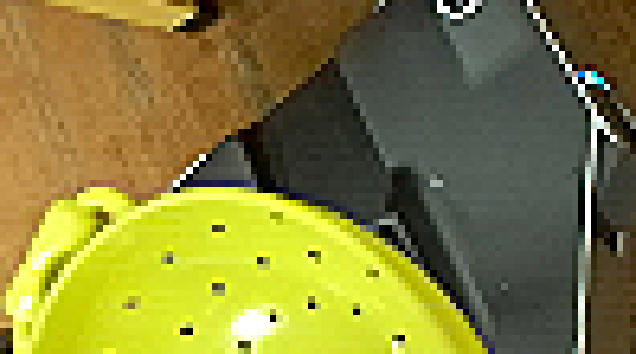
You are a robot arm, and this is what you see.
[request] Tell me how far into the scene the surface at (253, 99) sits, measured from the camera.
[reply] About 115.0 cm.
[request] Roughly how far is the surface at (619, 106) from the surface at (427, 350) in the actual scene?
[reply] About 52.4 cm.
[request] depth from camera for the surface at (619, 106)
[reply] About 57.2 cm.
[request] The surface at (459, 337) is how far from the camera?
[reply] About 14.2 cm.
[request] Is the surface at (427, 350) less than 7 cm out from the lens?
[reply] No.
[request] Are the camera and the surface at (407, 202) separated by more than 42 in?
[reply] No.
